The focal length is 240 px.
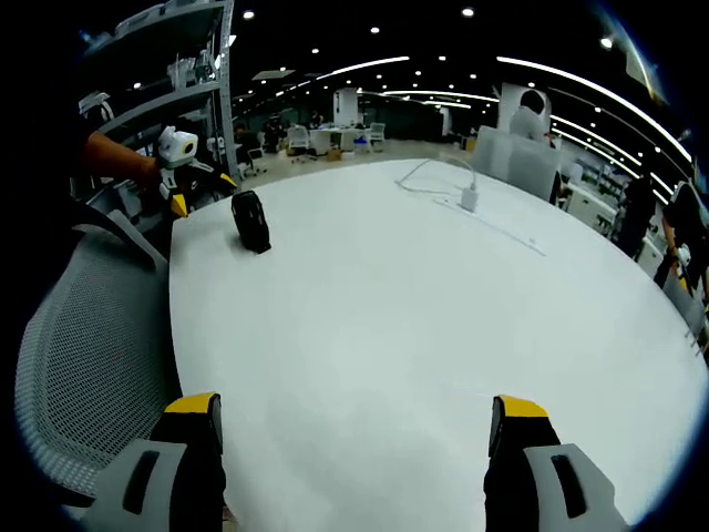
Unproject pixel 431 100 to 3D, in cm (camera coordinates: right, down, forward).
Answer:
(182.1, -446.4, 425.5)

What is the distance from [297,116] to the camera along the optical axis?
420.8 cm

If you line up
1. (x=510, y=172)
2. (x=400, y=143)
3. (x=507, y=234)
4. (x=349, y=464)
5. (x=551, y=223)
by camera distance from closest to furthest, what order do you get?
(x=349, y=464), (x=507, y=234), (x=551, y=223), (x=510, y=172), (x=400, y=143)

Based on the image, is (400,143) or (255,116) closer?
(255,116)

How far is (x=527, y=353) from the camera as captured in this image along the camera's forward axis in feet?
0.66

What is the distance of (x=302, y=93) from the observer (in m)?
4.00

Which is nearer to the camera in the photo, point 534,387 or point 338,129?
point 534,387

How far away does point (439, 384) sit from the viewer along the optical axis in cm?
18.4

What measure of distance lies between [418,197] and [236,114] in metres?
5.48

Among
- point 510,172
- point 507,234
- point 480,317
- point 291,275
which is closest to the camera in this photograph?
point 480,317

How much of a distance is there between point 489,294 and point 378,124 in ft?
16.64

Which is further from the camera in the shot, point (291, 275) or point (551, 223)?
point (551, 223)

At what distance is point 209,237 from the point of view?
39.1 centimetres

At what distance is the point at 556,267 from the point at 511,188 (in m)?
0.61

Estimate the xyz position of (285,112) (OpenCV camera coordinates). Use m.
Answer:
(-1.620, -3.842, 4.104)

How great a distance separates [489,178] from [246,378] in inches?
42.67

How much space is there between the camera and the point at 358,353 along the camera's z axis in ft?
0.69

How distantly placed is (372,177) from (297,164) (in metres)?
3.55

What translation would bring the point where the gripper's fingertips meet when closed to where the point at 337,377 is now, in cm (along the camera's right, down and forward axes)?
(-2.1, 2.0, 6.6)

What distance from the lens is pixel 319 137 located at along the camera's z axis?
3827 mm

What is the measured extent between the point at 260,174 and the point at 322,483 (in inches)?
154.87

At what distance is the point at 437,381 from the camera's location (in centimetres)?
18.5

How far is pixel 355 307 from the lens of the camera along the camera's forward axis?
0.838 ft

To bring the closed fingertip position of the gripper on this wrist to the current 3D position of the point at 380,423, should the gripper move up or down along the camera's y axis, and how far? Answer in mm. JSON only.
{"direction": "down", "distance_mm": 48}

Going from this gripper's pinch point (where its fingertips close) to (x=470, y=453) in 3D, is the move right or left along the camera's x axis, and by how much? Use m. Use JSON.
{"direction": "right", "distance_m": 0.084}

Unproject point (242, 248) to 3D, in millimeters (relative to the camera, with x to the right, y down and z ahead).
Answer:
(-190, -56, 353)

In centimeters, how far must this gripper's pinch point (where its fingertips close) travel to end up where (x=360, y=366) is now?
7.5
